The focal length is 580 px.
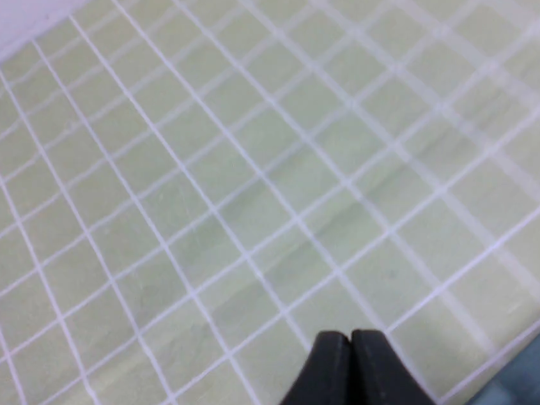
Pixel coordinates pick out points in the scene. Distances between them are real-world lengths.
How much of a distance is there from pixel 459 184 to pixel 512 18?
0.168 m

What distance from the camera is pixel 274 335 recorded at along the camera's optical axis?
1.241 feet

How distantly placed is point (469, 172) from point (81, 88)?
372 mm

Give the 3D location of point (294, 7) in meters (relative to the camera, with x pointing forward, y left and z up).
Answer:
(0.549, -0.024, 0.182)

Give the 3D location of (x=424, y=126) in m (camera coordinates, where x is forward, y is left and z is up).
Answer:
(0.433, -0.117, 0.058)

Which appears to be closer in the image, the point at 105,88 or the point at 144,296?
the point at 144,296

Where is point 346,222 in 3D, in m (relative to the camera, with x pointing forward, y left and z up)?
(0.408, -0.054, -0.014)

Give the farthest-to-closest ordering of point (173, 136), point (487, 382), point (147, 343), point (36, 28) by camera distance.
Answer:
point (36, 28)
point (173, 136)
point (147, 343)
point (487, 382)

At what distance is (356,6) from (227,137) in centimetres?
17.1

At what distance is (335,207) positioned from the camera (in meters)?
0.417

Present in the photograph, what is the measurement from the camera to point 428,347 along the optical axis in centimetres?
34.5

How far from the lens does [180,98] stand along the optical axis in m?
0.529

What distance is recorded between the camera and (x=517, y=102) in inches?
16.55

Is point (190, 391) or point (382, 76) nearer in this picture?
point (190, 391)

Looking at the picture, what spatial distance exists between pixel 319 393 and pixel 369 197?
33.5cm

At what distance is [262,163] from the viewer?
18.11 inches

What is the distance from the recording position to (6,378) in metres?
0.418

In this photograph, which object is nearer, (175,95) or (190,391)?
(190,391)

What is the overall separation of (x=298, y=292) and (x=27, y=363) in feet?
0.642

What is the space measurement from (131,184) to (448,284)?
267 millimetres

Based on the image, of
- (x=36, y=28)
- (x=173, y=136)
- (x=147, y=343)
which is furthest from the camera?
(x=36, y=28)

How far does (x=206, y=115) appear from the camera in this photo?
50.7 centimetres

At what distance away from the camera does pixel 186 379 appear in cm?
37.9
